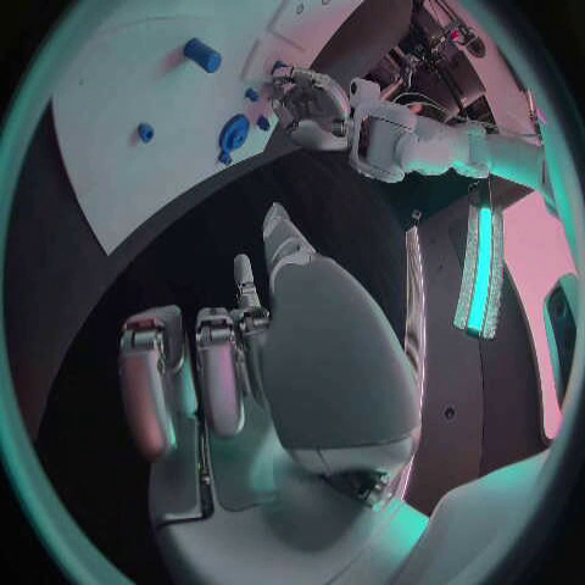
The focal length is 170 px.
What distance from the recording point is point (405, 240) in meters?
2.057

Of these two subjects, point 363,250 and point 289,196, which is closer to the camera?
point 289,196

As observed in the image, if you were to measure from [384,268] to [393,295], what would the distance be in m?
0.224

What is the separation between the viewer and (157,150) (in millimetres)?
126

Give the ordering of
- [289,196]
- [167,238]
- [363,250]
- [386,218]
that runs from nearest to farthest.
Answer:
[167,238] → [289,196] → [363,250] → [386,218]

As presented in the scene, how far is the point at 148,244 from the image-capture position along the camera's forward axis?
232mm

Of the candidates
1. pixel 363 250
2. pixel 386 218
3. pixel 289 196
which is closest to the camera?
pixel 289 196

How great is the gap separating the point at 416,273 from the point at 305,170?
1.637m

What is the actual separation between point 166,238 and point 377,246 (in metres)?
1.642

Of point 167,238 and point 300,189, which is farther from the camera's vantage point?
point 300,189

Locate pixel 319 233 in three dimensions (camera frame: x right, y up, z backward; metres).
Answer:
(0.211, 0.308, -1.040)

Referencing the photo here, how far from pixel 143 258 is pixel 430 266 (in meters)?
2.426

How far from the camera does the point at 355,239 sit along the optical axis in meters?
1.257

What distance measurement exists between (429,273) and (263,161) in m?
2.067

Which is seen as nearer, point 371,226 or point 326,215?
point 326,215

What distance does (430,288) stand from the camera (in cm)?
141.6

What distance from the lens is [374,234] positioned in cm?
148.5

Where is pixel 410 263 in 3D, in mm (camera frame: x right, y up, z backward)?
(1610, 296, -1801)

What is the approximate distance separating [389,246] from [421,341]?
89.3 cm

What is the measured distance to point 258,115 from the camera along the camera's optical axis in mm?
234

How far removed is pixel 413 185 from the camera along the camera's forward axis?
6.160 feet

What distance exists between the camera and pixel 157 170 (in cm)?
14.6

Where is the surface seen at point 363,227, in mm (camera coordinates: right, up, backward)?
(710, 484, -1395)
